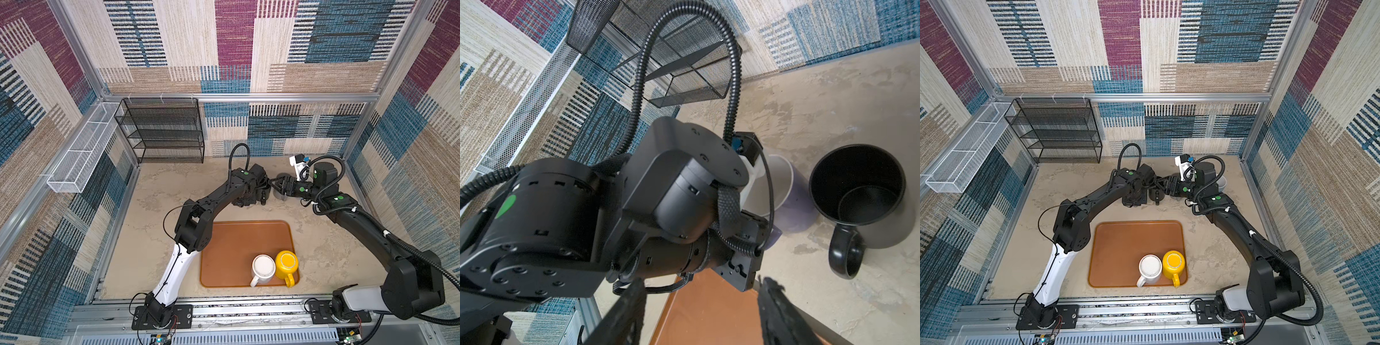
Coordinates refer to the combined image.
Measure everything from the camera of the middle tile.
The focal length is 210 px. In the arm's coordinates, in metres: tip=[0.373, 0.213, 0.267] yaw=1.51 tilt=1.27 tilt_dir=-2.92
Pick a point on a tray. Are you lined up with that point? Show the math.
Tray: pixel (710, 319)
Going straight down, the gripper lands at: (848, 331)
Error right in the image ≈ -0.199 m
Error up in the image ≈ 0.028 m
Image right, in the arm's axes = (cos(yaw), sin(yaw)) = (cos(1.51), sin(1.51)) = (0.061, 0.998)
Image up, in the arm's axes = (-sin(yaw), cos(yaw)) = (-0.998, 0.061)
Move = error right · image right + error up · image up = -0.199 · (0.061, 0.998) + 0.028 · (-0.998, 0.061) = (-0.040, -0.197) m
Goal = tip + move = (0.373, 0.213) + (-0.040, -0.197) = (0.333, 0.016) m
Distance to move = √((-0.040)² + (-0.197)²) = 0.201 m
Lined up (within 0.02 m)? 0.201 ≥ 0.02, so no
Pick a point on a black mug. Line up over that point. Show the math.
Black mug: pixel (857, 194)
Going straight down, the gripper lands at: (848, 331)
Error right in the image ≈ 0.069 m
Error up in the image ≈ 0.134 m
Image right, in the arm's axes = (cos(yaw), sin(yaw)) = (cos(1.51), sin(1.51)) = (0.061, 0.998)
Image up, in the arm's axes = (-sin(yaw), cos(yaw)) = (-0.998, 0.061)
Move = error right · image right + error up · image up = 0.069 · (0.061, 0.998) + 0.134 · (-0.998, 0.061) = (-0.130, 0.077) m
Goal = tip + move = (0.373, 0.213) + (-0.130, 0.077) = (0.243, 0.290) m
Distance to move = √((-0.130)² + 0.077²) = 0.151 m
Already lined up (within 0.02 m)? 0.151 ≥ 0.02, so no
